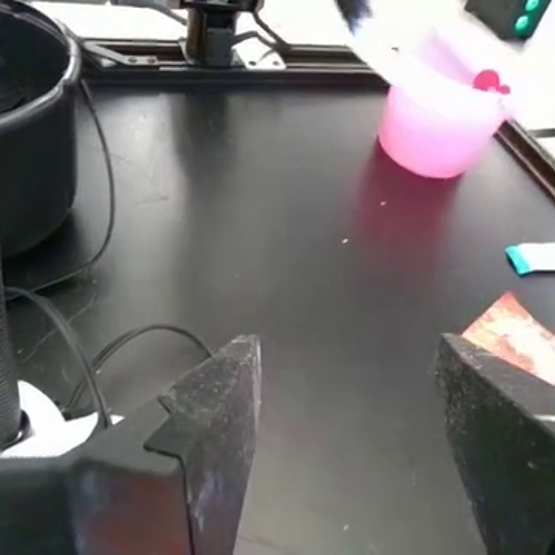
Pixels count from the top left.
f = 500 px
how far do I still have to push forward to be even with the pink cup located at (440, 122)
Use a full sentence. For the fingertips to be even with the pink cup located at (440, 122), the arm must advance 428 mm.
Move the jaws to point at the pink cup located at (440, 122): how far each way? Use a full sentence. To face the pink cup located at (440, 122) head-on, the hand should translate 125 mm right and 22 mm up.
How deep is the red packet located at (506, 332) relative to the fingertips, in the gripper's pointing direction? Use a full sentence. Along where the gripper points, the separation between its tips and the red packet located at (506, 332) is 293 mm.
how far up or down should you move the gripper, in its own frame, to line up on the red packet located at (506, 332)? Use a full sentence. The up/down offset of the red packet located at (506, 332) from the tool axis, in the gripper frame, is 144 mm down.
